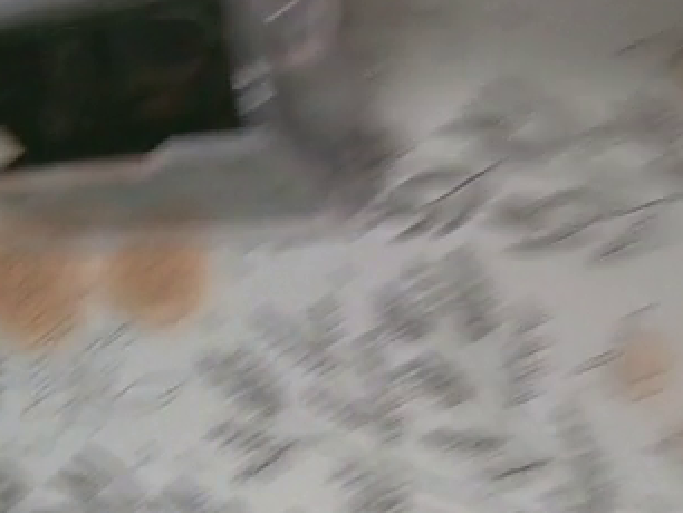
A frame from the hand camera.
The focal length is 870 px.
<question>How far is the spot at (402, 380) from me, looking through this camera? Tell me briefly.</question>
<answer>The spot at (402, 380) is at a depth of 19.7cm.</answer>
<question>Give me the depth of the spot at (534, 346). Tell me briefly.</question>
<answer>The z-distance from the camera to the spot at (534, 346) is 18.4cm.</answer>
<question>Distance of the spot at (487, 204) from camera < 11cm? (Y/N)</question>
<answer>N.</answer>
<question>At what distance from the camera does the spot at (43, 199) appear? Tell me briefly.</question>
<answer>The spot at (43, 199) sits 20.0cm from the camera.</answer>
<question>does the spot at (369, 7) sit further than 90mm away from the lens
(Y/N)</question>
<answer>Y.</answer>
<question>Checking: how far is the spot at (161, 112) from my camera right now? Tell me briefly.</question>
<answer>Measured from the camera, the spot at (161, 112) is 18.0cm away.</answer>
